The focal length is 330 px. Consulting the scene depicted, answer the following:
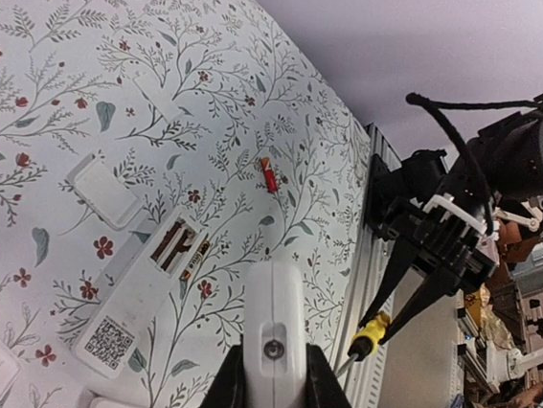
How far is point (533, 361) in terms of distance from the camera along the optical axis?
699 mm

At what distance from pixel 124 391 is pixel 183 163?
8.29 inches

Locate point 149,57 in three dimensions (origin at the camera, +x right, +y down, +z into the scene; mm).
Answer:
(-135, -161, 320)

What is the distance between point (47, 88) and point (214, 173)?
186mm

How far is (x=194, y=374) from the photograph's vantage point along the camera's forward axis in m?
0.24

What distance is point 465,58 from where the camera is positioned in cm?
56.4

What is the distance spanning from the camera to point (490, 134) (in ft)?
0.85

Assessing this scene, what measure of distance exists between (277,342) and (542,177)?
0.21 metres

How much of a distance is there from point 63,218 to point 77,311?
6.9 centimetres

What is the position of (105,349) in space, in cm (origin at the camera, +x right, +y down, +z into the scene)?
(-10.8, 9.6, 18.2)

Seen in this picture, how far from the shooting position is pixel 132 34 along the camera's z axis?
1.020ft

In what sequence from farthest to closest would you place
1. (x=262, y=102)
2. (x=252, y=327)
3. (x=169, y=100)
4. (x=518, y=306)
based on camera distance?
(x=518, y=306), (x=262, y=102), (x=169, y=100), (x=252, y=327)

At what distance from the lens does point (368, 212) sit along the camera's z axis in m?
0.54

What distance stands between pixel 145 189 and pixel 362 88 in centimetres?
57.1

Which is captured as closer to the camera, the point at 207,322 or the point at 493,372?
the point at 207,322

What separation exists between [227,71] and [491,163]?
0.34m

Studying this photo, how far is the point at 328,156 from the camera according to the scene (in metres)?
0.52

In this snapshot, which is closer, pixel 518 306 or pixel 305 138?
pixel 305 138

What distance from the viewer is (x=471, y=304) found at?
111.5 cm

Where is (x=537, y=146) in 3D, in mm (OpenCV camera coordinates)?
(183, -38, 171)

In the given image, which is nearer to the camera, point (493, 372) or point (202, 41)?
point (202, 41)

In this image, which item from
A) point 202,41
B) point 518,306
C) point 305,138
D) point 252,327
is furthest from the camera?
point 518,306

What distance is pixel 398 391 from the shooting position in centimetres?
43.5
